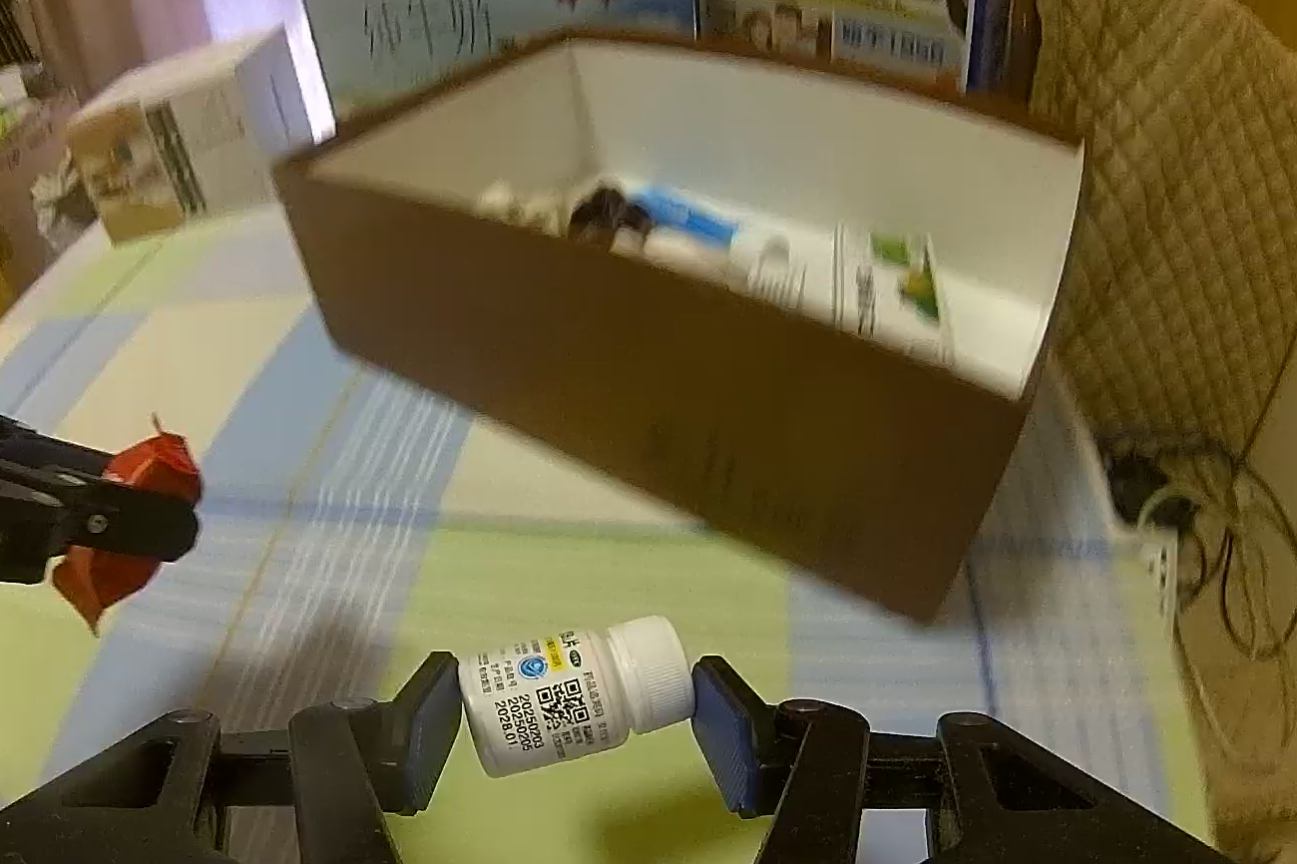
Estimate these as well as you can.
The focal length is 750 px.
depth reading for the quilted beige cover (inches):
19.4
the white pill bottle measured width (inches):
0.9
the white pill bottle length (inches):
1.7
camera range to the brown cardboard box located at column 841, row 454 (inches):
8.7
